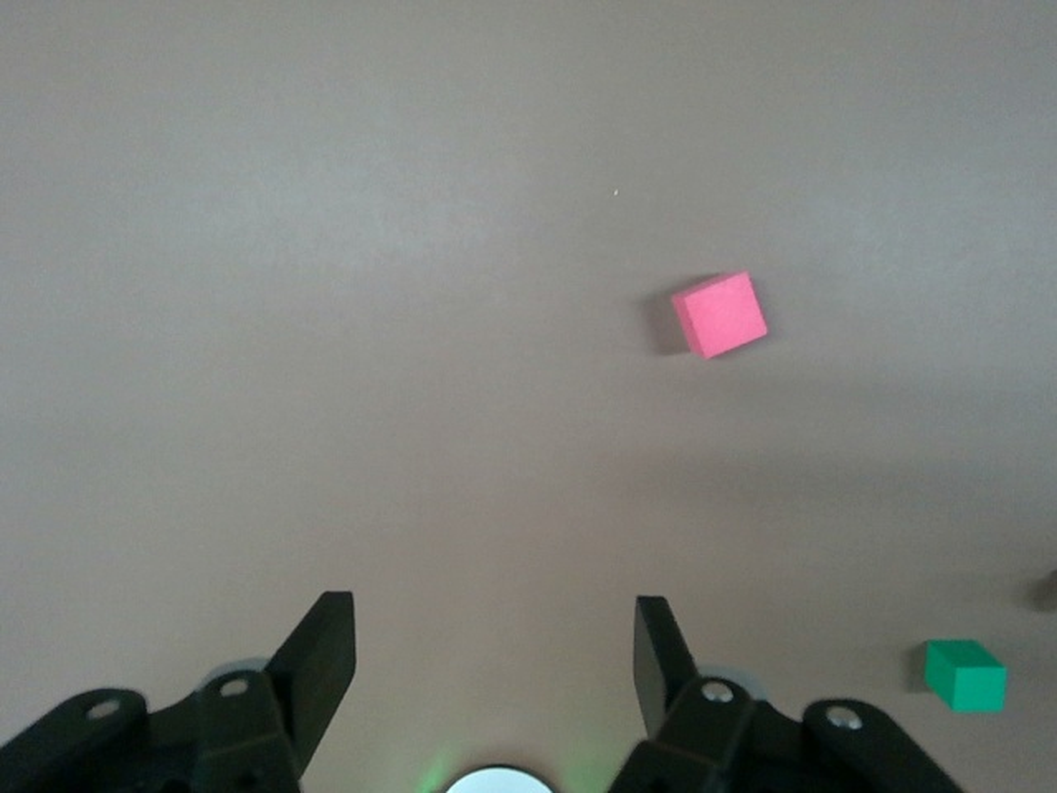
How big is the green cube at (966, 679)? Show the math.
Physical size ≈ 7.0 cm
Endpoints: (966, 640), (966, 711)
Size in the image = 711 - 640 = 71 px
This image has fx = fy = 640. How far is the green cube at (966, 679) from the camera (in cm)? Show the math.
Distance from the camera = focal length · physical size / size in the image = 640 · 7.0 / 71 = 63.1 cm
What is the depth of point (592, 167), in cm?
60.4
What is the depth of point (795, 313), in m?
0.622
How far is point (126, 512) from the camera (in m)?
0.683
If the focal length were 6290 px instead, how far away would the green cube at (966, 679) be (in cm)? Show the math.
Distance from the camera = focal length · physical size / size in the image = 6290 · 7.0 / 71 = 620.1 cm
